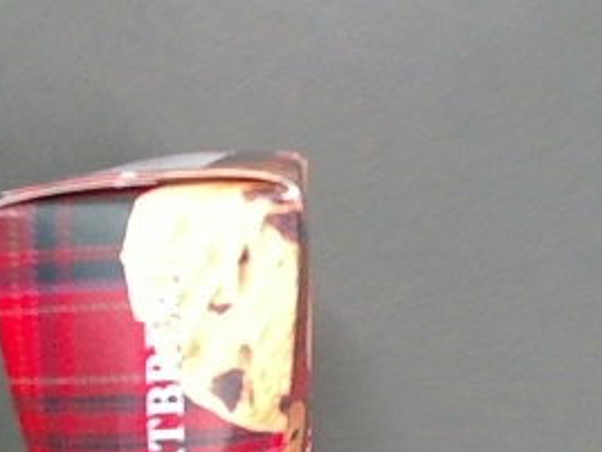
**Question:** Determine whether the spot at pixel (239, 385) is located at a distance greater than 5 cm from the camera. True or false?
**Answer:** true

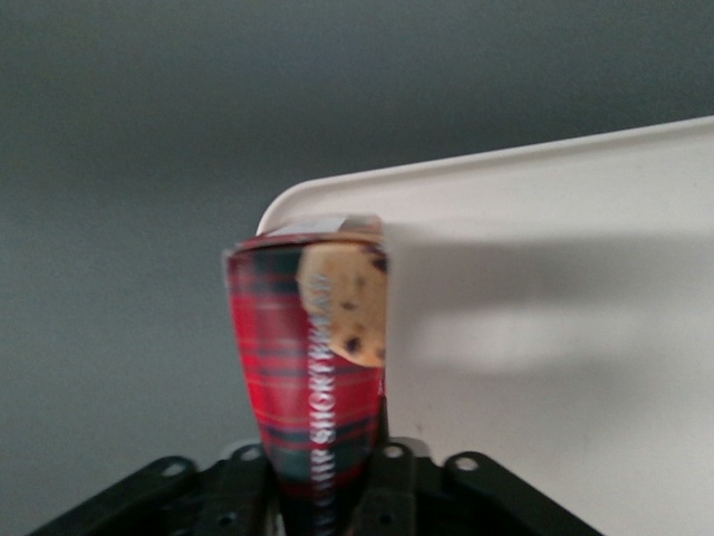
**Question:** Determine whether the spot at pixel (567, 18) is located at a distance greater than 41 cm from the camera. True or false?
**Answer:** false

